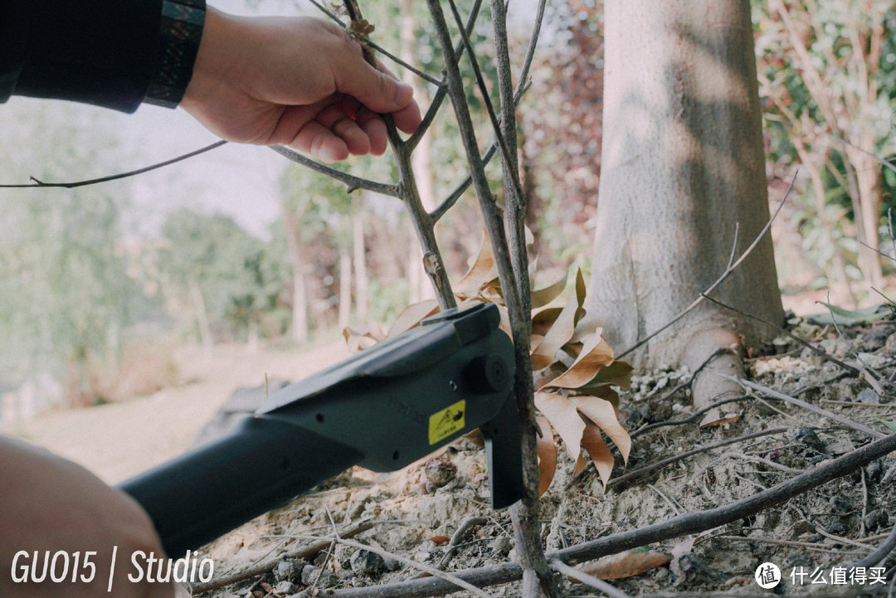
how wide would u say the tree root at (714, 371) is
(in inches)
2.9

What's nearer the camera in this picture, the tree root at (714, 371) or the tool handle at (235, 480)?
tool handle

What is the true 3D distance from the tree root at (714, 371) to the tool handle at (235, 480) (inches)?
24.1

